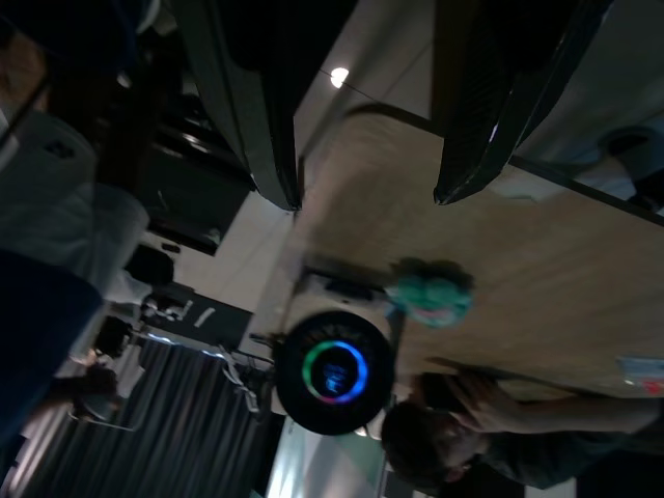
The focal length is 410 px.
[request] The surface at <369, 277> and the surface at <535, 264>: distance, in cm?
[reply] 17.2 centimetres
[request] Where along the depth axis is the surface at <81, 234>, counting from the camera, in cm?
[reply] 83.7 centimetres
[request] Depth reading at the surface at <535, 264>, in cm?
[reply] 35.4 centimetres
[request] what is distance of the surface at <23, 140> to the camera
Answer in cm.
[reply] 79.6 centimetres
[request] Determine the distance from the surface at <23, 140> to the surface at <380, 174>. Answer in cm.
[reply] 81.9 centimetres
